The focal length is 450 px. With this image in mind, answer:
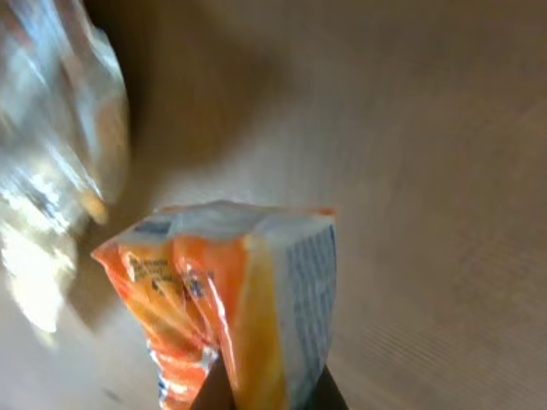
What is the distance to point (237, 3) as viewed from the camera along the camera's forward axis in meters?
0.174

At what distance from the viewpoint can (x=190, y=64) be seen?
195 mm

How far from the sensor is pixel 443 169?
5.53 inches

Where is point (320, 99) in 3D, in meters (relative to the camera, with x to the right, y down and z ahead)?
(0.017, -0.037, 0.161)

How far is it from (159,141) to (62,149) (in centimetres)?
5.2

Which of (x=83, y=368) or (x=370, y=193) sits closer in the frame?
(x=370, y=193)

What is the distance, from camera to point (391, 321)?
0.163 m

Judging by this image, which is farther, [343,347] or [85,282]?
[85,282]

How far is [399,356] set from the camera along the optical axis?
6.45 inches

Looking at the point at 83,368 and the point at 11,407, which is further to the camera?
the point at 11,407

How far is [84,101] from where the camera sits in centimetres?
20.3

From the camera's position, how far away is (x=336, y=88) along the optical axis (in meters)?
0.157

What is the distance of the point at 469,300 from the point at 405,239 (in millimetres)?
28

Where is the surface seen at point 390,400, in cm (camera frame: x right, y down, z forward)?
(4.4, 7.5, 17.0)

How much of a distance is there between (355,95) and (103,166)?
0.410 ft

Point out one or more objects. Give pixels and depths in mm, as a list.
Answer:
- packet (230, 294): 69 mm

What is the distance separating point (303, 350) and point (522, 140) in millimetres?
92

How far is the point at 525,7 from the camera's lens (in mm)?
119
